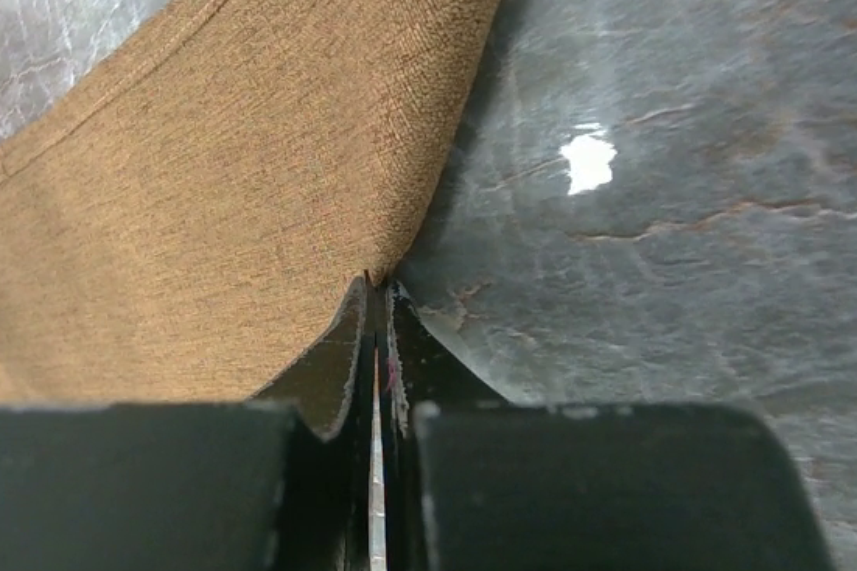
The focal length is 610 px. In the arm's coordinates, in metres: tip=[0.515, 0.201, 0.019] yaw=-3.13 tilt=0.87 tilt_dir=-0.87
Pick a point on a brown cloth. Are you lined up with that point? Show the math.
Brown cloth: at (167, 235)
Where the gripper would land if it went straight down: (389, 289)
Gap right in the image ≈ -0.093 m
Gap up in the image ≈ -0.001 m
Image right, in the arm's axes = (cos(yaw), sin(yaw)) = (cos(-3.13), sin(-3.13)) = (-1.000, -0.012)
Image up, in the arm's axes = (-sin(yaw), cos(yaw)) = (0.012, -1.000)
Move = gap right × image right + gap up × image up = -0.093 × (-1.000, -0.012) + (-0.001) × (0.012, -1.000) = (0.093, 0.002) m
New position = tip + move = (0.515, 0.201) + (0.093, 0.002) = (0.608, 0.203) m
Length of the move = √(0.093² + 0.002²) = 0.093 m
Lined up (within 0.02 m)? 0.093 ≥ 0.02, so no
